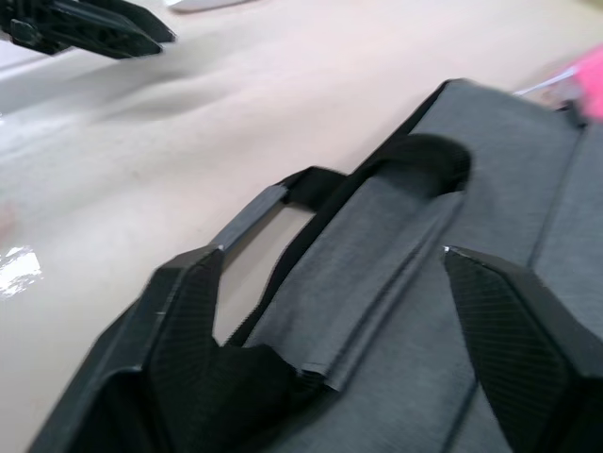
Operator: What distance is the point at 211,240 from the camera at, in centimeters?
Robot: 21.5
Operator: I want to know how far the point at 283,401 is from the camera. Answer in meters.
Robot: 0.123
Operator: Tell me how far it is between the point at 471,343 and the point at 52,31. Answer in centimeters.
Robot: 30.1
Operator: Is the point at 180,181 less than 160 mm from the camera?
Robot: No
